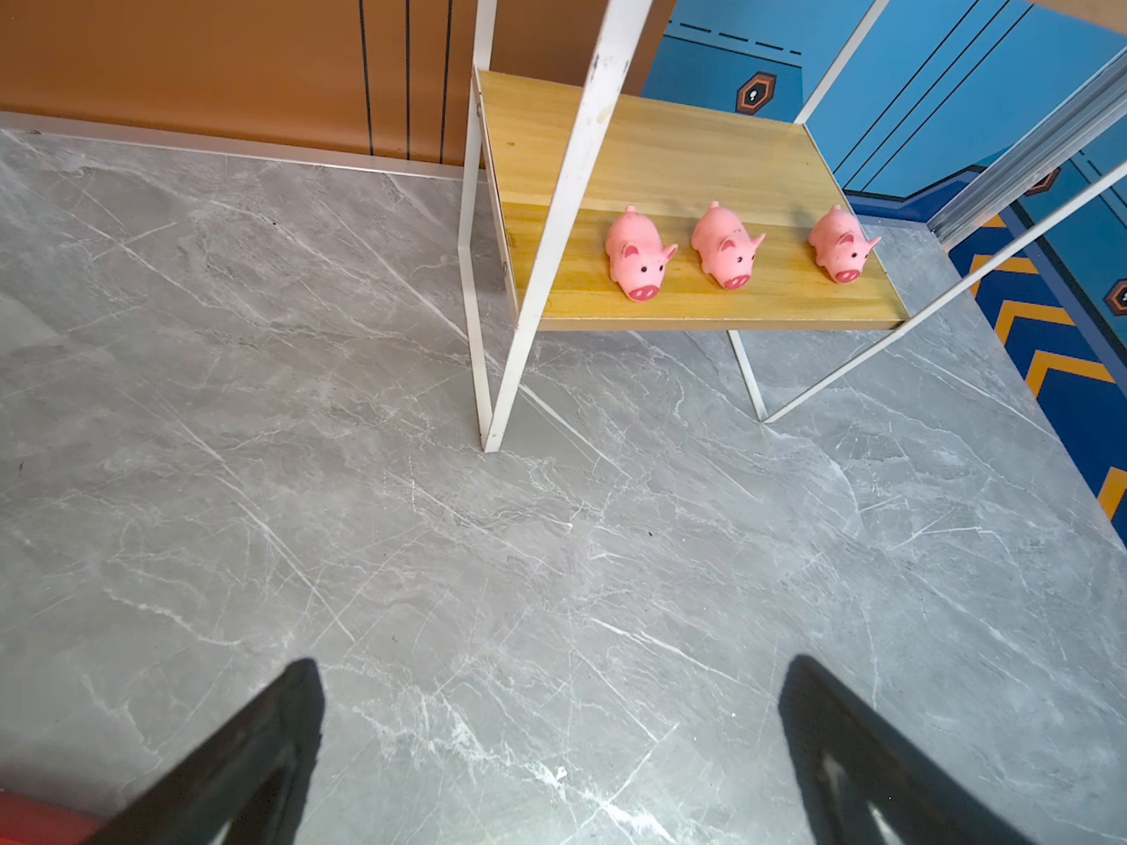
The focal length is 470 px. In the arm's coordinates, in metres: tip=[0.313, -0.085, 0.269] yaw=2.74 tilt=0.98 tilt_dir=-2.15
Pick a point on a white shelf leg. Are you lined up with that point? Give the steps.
White shelf leg: at (613, 42)
Going straight down, the gripper lands at: (449, 689)
Error right in the picture ≈ 0.009 m
Error up in the picture ≈ 0.154 m
Picture right, in the arm's axes = (cos(yaw), sin(yaw)) = (cos(2.74), sin(2.74)) = (-0.920, 0.391)
Picture up, in the arm's axes = (-sin(yaw), cos(yaw)) = (-0.391, -0.920)
Move = error right × picture right + error up × picture up = 0.009 × (-0.920, 0.391) + 0.154 × (-0.391, -0.920) = (-0.068, -0.138) m
Target = tip + move = (0.313, -0.085) + (-0.068, -0.138) = (0.245, -0.223) m
Distance to move = √((-0.068)² + (-0.138)²) = 0.154 m
Lined up (within 0.02 m)? 0.154 ≥ 0.02, so no
